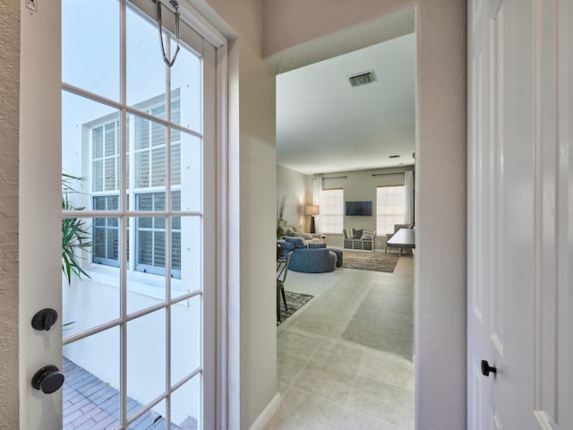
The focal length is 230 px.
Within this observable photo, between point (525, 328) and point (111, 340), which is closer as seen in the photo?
point (525, 328)

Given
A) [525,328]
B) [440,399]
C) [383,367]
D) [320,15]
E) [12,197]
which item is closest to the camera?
[525,328]

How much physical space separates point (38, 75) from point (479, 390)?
5.34ft

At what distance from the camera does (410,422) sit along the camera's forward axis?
58.9 inches

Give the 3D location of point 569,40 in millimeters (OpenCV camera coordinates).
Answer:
(396, -243, 327)

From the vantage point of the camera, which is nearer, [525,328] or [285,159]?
[525,328]

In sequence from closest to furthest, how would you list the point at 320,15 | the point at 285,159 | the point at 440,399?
the point at 440,399, the point at 320,15, the point at 285,159

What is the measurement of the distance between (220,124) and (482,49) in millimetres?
1106

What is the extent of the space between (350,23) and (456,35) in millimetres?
478

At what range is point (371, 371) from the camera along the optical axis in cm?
200

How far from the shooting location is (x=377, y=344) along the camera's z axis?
2412 millimetres

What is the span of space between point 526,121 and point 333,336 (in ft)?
8.53

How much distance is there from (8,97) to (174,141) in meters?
0.55

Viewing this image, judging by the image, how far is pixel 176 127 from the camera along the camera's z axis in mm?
1062

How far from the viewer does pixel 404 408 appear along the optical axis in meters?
1.60

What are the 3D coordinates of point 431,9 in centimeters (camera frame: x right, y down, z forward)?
(60, -85, 97)

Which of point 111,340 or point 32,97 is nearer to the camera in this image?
point 32,97

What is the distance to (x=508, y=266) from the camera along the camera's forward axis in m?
0.53

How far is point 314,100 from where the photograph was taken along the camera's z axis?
3104 mm

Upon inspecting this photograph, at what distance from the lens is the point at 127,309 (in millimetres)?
868

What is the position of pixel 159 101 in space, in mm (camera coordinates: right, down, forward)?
(-540, -482, 998)

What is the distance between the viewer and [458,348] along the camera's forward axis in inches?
36.8

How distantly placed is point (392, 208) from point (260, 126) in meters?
7.66
